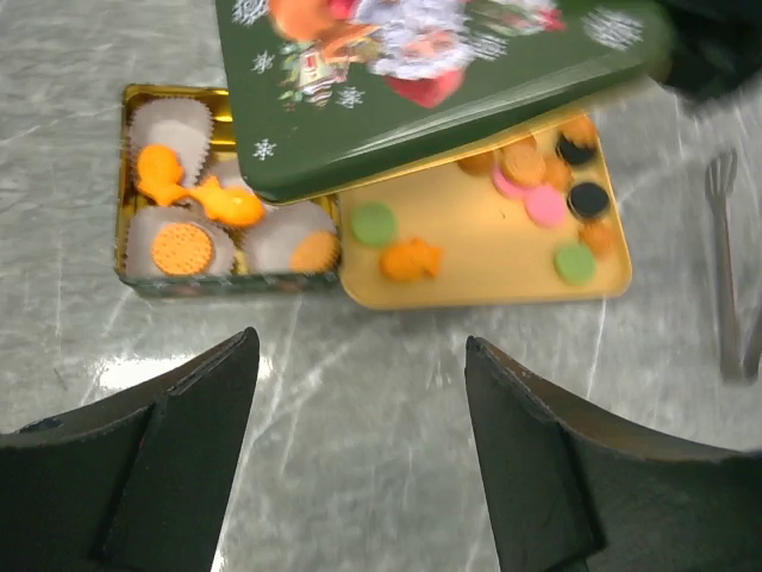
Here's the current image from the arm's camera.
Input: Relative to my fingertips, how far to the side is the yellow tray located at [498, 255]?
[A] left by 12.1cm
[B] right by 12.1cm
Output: B
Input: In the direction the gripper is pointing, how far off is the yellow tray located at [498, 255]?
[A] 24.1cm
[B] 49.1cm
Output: A
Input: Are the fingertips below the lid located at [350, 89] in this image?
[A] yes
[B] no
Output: A
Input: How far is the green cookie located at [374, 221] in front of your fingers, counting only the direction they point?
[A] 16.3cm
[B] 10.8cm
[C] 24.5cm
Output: C
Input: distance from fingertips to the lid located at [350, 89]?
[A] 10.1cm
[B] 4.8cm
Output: A
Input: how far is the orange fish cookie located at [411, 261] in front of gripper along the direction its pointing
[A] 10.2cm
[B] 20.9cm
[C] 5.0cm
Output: B
